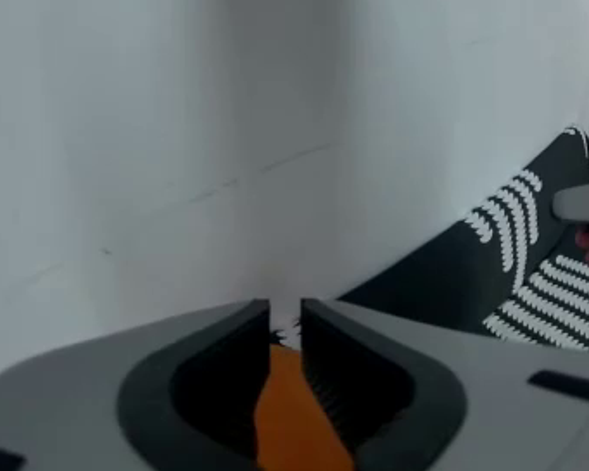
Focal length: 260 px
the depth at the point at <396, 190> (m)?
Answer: 0.401m
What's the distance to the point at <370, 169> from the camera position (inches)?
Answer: 14.2in
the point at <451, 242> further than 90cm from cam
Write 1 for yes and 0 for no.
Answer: 0
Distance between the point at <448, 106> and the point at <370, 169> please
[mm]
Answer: 184mm
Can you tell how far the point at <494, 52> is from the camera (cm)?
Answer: 34.2cm
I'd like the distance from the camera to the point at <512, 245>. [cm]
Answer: 51.1cm
